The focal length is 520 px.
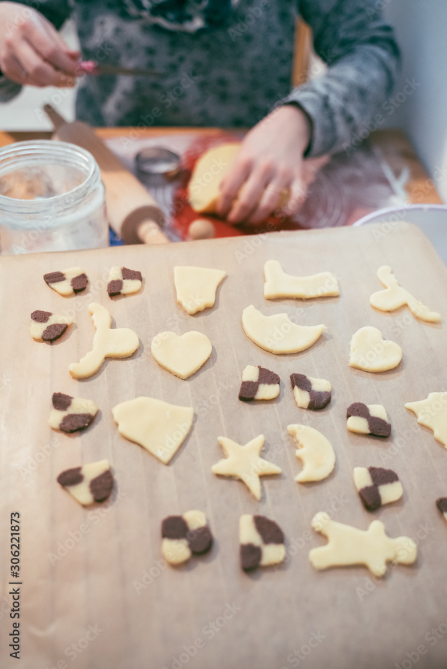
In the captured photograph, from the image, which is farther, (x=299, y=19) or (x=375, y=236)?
(x=299, y=19)

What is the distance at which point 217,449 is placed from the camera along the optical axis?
0.53 meters

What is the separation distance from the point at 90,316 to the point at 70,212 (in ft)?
0.56

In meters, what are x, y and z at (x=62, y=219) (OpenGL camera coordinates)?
(-0.22, 0.16, -0.70)

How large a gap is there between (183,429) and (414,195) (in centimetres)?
73

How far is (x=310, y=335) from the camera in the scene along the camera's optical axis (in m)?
0.62

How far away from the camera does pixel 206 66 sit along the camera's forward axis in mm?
1160

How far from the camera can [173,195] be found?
99 centimetres

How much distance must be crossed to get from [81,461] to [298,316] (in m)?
0.31

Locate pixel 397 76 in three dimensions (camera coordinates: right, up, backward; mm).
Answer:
(371, 552, -1112)

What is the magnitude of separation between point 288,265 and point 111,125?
2.53 ft

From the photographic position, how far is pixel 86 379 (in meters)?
0.57

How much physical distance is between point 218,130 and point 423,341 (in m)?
0.75

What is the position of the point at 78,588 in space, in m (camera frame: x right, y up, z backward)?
(-0.12, -0.21, -0.44)

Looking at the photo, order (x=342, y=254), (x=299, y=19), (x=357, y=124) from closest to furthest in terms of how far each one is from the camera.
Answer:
(x=342, y=254) < (x=357, y=124) < (x=299, y=19)

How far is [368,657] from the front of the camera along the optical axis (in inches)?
16.7

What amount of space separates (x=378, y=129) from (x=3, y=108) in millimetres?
1901

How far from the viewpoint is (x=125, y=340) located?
60 centimetres

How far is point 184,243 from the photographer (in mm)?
710

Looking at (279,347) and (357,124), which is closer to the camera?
(279,347)

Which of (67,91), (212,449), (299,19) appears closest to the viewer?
(212,449)

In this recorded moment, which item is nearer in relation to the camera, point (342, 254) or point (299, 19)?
point (342, 254)

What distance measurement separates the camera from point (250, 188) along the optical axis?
0.92 m
